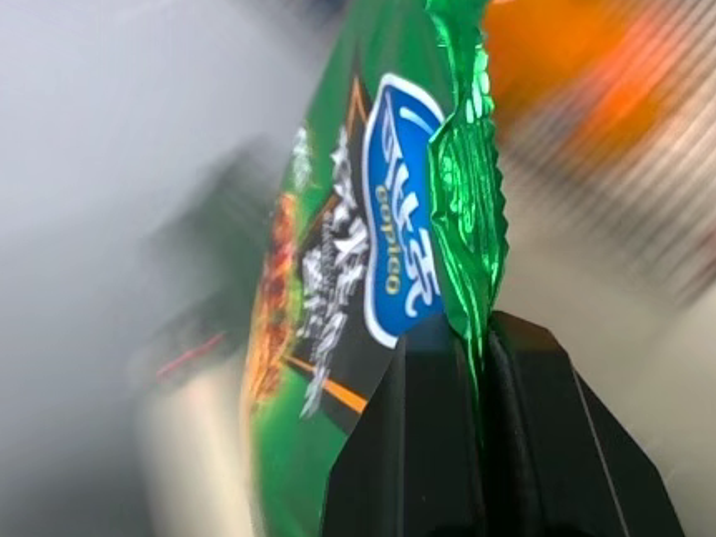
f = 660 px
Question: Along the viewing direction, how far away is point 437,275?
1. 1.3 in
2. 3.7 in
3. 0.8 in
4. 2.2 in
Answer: 2

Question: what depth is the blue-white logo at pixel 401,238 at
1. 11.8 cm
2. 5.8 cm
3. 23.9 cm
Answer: 1

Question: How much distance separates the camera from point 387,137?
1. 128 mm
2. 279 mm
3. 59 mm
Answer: 1

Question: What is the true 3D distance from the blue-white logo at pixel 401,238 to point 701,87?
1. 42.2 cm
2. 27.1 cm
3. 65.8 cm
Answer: 2

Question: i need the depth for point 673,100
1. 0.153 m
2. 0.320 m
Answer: 2

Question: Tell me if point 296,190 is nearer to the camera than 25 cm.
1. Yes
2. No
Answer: 1

